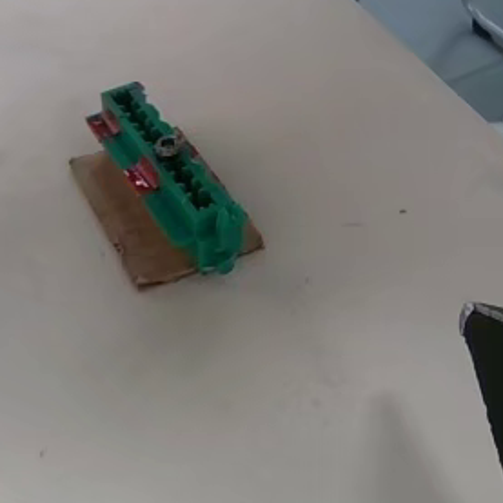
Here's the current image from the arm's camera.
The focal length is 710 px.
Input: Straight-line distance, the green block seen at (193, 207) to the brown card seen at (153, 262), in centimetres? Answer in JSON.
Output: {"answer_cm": 1.5}
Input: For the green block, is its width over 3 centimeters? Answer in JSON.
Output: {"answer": false}
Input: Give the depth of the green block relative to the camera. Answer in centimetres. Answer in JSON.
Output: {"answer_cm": 13.2}
